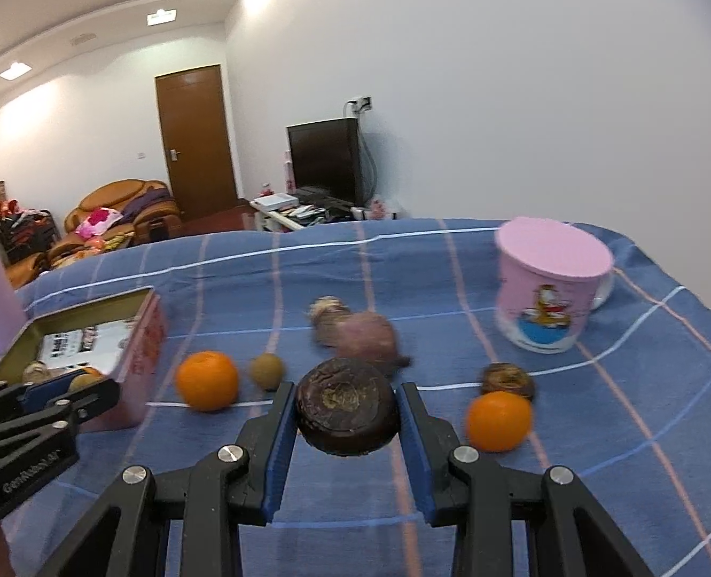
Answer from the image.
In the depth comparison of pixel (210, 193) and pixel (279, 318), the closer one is pixel (279, 318).
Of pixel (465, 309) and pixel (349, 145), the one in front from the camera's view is pixel (465, 309).
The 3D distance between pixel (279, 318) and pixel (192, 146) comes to 427 centimeters.
